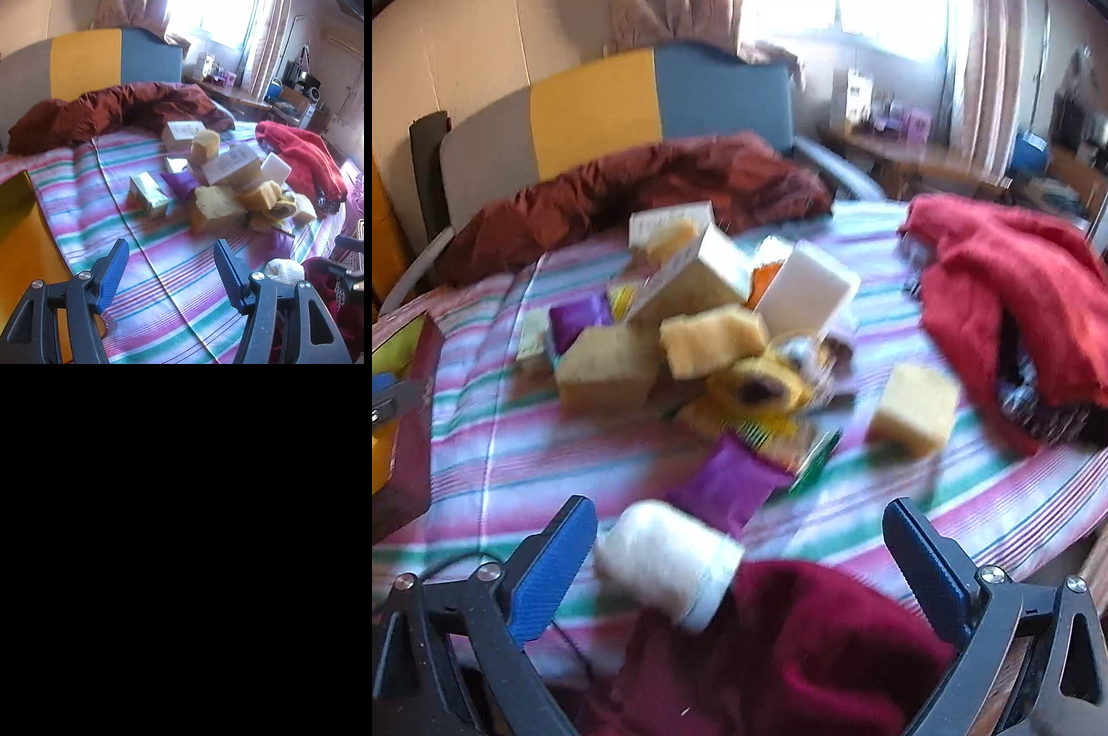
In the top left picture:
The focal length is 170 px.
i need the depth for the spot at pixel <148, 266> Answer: It's about 195 mm away.
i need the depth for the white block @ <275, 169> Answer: It's about 311 mm away.
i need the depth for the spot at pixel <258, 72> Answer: It's about 1223 mm away.
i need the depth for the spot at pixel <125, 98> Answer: It's about 375 mm away.
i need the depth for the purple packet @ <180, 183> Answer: It's about 256 mm away.
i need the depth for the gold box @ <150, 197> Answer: It's about 241 mm away.
